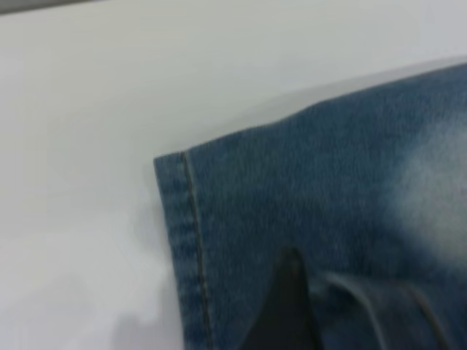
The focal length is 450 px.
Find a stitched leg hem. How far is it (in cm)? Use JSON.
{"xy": [190, 240], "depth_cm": 23.0}
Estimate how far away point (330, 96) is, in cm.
25.9
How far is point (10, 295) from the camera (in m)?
0.223
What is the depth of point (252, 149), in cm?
23.6
